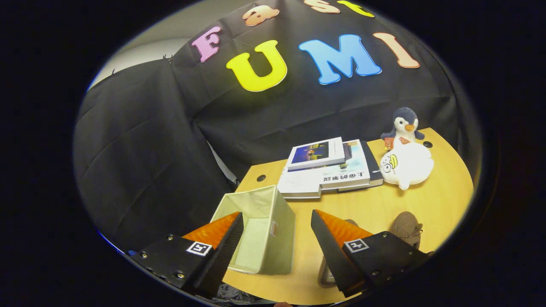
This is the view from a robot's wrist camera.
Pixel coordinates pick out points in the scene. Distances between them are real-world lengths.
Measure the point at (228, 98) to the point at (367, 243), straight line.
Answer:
90.4 cm
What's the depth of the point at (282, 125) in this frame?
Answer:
76.3 cm
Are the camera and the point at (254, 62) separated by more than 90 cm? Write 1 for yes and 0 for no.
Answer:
0
